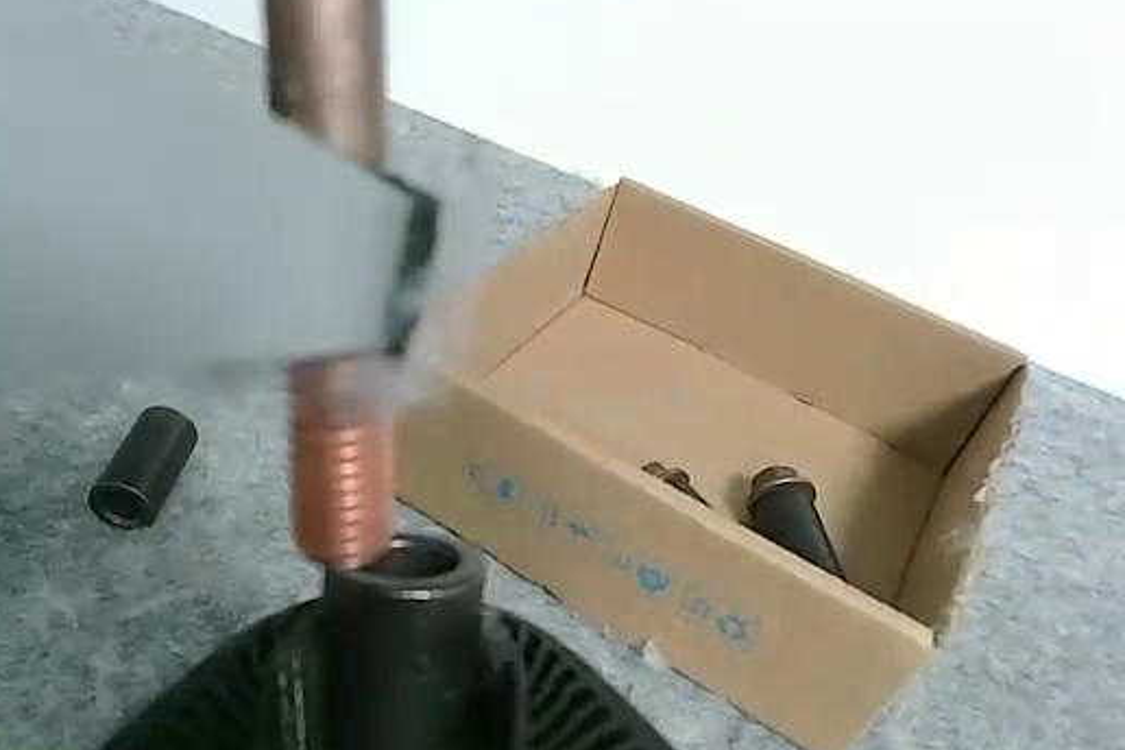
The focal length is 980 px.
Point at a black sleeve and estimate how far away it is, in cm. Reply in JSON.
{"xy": [395, 727], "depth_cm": 11.0}
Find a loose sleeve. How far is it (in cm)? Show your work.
Pixel: (140, 469)
Edge pixels: (112, 524), (176, 410)
Size in the image = sqrt((176 - 112)^2 + (524 - 410)^2) = 131 px
Real size ≈ 3.7 cm
Depth = focal length * real size / size in the image = 980 * 3.7 / 131 = 27.7 cm
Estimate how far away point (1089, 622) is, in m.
0.298
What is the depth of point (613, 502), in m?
0.238
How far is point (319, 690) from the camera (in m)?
0.114
